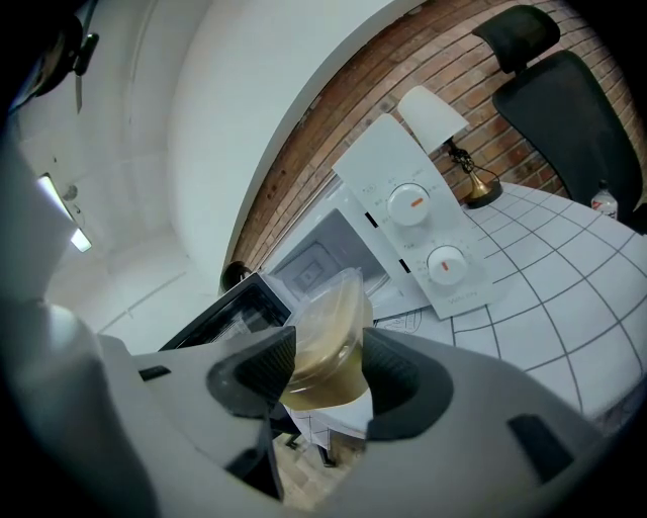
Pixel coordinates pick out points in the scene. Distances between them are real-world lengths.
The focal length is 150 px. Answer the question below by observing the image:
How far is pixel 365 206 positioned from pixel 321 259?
1.414ft

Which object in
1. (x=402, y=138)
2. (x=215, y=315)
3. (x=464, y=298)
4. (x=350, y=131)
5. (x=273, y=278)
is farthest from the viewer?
(x=350, y=131)

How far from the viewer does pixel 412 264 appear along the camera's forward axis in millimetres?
160

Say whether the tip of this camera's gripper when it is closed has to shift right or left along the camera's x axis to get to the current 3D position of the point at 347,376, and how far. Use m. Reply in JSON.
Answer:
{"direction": "right", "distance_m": 0.025}

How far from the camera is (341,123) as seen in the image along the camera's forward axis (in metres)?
0.500

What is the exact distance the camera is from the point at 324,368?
10.6cm

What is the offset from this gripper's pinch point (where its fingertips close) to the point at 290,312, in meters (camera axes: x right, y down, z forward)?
(-0.090, 0.101, 0.294)

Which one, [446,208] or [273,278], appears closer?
[446,208]

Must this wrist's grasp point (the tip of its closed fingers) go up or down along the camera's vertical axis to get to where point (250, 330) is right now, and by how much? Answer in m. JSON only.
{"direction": "down", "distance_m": 0.136}

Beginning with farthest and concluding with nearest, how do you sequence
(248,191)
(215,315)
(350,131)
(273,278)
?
(248,191)
(350,131)
(273,278)
(215,315)

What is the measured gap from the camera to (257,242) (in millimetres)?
1159

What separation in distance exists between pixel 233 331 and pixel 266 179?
816 mm

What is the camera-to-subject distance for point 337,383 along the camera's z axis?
0.350 ft

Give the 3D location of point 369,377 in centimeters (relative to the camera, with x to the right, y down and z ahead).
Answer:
(3.3, 9.2, 9.5)

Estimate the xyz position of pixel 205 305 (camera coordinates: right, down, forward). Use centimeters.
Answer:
(-222.8, 90.6, 233.7)

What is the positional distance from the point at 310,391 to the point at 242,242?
1411mm

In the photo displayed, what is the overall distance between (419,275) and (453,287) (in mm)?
45

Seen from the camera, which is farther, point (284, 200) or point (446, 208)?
point (284, 200)

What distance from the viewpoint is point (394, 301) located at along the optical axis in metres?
0.236

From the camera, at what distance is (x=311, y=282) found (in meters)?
0.514

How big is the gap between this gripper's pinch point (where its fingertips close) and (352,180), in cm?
14.4

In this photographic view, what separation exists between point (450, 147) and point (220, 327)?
0.799 metres

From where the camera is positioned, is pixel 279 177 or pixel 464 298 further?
pixel 279 177

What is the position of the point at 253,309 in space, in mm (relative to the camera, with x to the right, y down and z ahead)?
(-187, 136, 361)

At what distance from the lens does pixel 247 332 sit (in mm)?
337

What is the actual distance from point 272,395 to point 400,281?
207mm

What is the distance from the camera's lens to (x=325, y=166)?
0.624 metres
